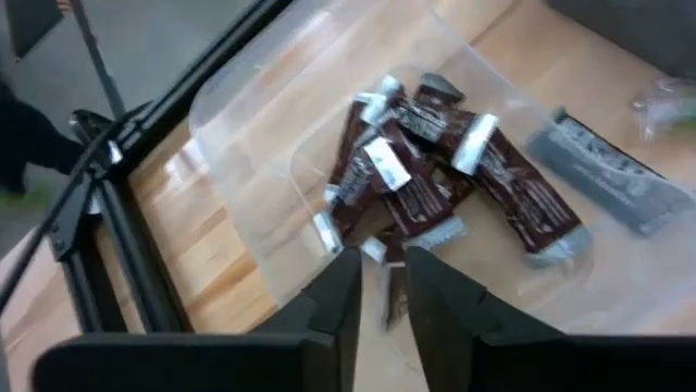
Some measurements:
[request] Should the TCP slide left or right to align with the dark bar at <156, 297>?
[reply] Left
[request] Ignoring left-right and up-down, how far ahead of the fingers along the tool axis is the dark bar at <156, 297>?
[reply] 11.2 cm
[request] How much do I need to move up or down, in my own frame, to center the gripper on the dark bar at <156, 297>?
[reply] 9.5 cm down
